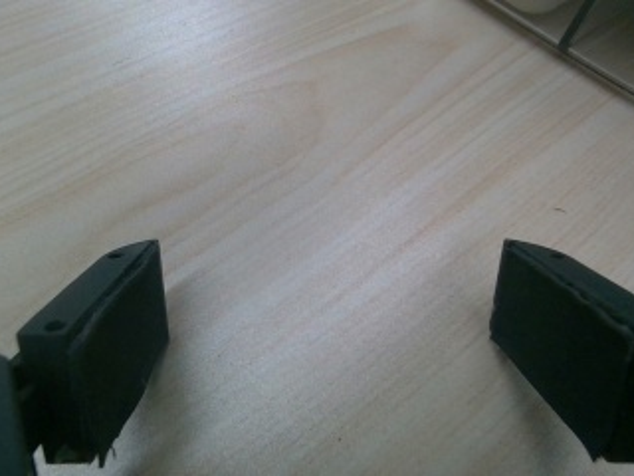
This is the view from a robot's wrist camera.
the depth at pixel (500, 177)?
About 13.3 cm.
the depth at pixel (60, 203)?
About 11.9 cm.
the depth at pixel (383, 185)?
About 12.9 cm.
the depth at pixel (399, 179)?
About 13.0 cm.
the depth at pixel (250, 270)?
About 11.3 cm.
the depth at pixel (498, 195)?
About 12.9 cm.
